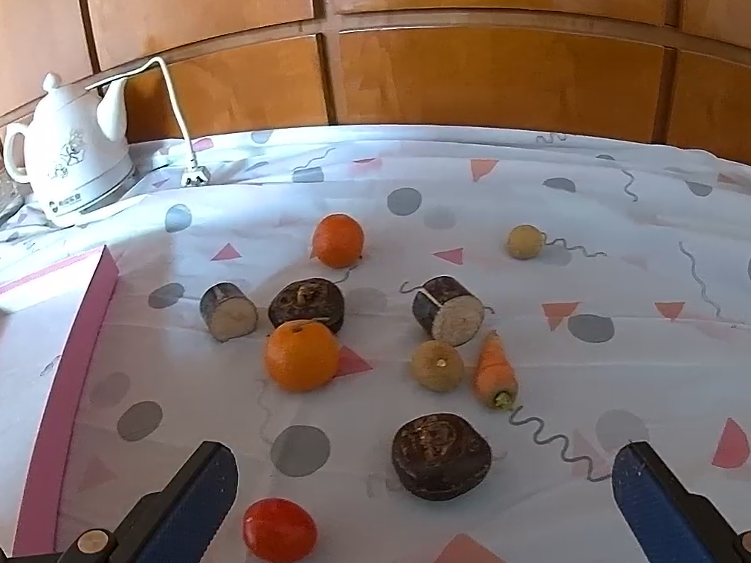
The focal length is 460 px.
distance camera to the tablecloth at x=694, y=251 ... 12.0 inches
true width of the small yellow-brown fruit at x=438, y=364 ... 1.2 inches
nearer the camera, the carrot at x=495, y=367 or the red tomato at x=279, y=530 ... The red tomato
